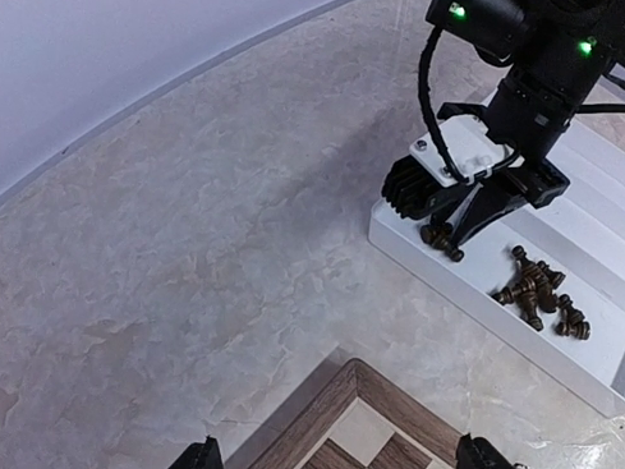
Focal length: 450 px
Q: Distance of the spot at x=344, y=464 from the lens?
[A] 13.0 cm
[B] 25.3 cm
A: [B]
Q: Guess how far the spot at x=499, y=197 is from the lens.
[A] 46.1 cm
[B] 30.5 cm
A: [B]
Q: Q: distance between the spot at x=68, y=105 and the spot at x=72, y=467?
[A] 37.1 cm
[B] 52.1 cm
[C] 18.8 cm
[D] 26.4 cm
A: [A]
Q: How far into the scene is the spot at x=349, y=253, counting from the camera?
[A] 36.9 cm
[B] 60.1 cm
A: [A]
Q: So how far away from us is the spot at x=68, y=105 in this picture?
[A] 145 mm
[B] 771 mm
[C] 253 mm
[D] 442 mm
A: [D]
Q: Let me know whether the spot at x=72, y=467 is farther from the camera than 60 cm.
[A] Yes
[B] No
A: [B]
